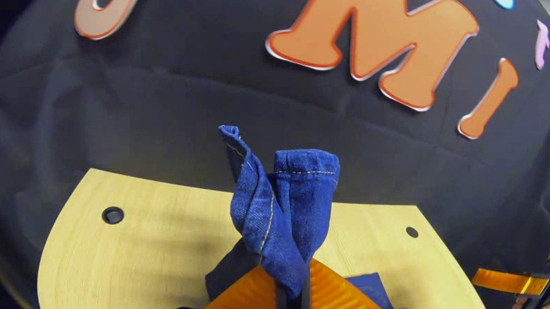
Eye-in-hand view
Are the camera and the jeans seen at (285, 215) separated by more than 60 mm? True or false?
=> true
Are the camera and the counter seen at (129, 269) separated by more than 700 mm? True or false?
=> false
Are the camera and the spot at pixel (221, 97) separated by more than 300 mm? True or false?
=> true
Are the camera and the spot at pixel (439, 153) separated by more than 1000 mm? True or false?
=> false
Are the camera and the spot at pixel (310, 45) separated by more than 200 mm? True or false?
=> true
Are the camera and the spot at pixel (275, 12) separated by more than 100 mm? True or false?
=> true
